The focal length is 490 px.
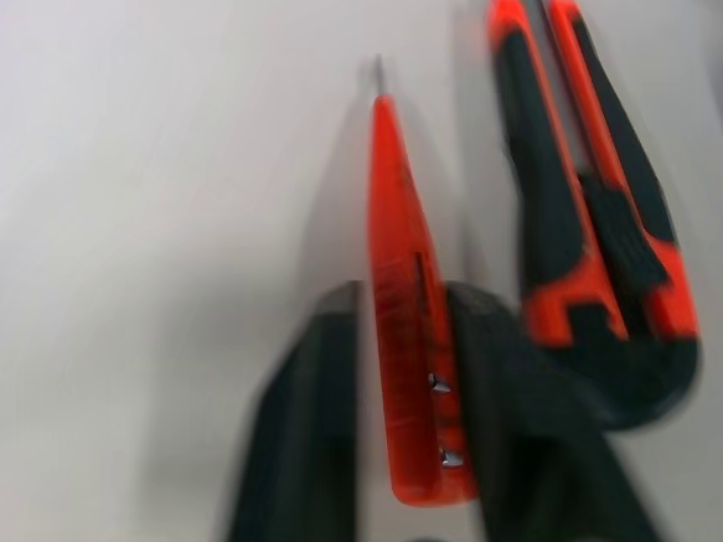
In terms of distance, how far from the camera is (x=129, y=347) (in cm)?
10.5

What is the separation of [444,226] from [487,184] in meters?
0.017

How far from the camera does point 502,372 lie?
0.234 feet

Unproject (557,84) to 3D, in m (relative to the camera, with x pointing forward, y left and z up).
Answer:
(0.132, -0.053, 0.051)

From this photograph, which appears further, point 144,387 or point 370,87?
point 370,87

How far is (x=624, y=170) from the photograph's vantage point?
117 mm

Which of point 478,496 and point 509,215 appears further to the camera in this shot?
point 509,215

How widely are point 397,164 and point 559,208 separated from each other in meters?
0.038

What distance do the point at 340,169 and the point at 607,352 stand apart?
74 millimetres

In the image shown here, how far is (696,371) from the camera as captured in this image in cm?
9.7

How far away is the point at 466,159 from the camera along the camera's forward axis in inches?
4.95

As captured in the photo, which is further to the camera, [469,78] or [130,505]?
[469,78]

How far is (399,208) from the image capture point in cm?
10.4

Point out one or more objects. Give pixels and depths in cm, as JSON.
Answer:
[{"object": "slim red tester screwdriver", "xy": [408, 335], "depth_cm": 9.4}]

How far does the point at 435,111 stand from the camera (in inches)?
5.16

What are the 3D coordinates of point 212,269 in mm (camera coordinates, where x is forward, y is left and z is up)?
(112, 34, 0)

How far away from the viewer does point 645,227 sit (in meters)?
0.110

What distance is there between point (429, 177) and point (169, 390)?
0.078 metres
